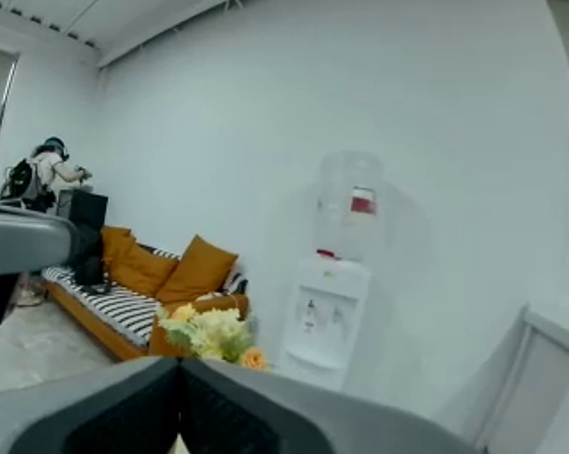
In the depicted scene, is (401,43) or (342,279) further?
(401,43)

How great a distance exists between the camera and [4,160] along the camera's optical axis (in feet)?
5.62

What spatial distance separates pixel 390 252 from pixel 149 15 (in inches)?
115.95

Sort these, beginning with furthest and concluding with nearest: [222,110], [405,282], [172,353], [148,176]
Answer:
[148,176]
[222,110]
[405,282]
[172,353]

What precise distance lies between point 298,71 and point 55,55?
288.2cm

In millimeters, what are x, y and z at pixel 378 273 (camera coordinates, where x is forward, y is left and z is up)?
(1362, -463, -224)

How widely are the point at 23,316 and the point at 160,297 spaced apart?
1169mm

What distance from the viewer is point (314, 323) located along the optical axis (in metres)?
1.16

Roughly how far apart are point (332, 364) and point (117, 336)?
1011 mm

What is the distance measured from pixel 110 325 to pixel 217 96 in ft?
5.66

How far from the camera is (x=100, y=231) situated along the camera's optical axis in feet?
6.89

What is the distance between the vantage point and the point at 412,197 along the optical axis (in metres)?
1.33

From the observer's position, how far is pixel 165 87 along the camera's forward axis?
2.09 meters

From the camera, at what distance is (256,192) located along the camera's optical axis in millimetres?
1664

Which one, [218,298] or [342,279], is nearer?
[342,279]

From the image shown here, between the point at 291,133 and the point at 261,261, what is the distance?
782 mm

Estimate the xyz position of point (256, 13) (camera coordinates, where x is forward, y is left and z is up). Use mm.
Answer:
(1752, 97, 1627)

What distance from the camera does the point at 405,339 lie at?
1283 mm

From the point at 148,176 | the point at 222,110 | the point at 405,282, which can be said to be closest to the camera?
the point at 405,282

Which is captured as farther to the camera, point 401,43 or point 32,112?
point 32,112

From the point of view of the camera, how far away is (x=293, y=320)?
1187 millimetres

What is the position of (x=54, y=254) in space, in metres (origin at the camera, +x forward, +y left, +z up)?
(0.099, 0.112, -0.015)

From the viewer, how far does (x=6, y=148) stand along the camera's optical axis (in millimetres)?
1716
